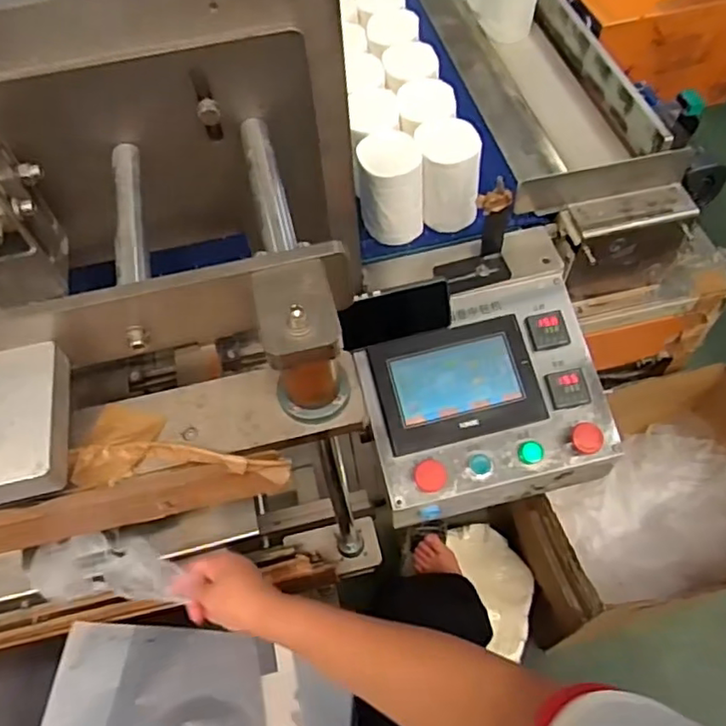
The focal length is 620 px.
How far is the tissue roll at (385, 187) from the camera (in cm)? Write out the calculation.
Edges: (388, 130), (391, 246)
Actual size ~ 16.0 cm
Apparent size = sqrt((391 - 388)**2 + (246 - 130)**2) = 116 px
Depth = focal length * actual size / apparent size = 620 * 16.0 / 116 = 85.5 cm
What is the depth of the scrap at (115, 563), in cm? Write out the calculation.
Edges: (25, 568), (180, 569)
Actual size ~ 16.8 cm
Apparent size = sqrt((180 - 25)**2 + (569 - 568)**2) = 155 px
Depth = focal length * actual size / apparent size = 620 * 16.8 / 155 = 67.2 cm
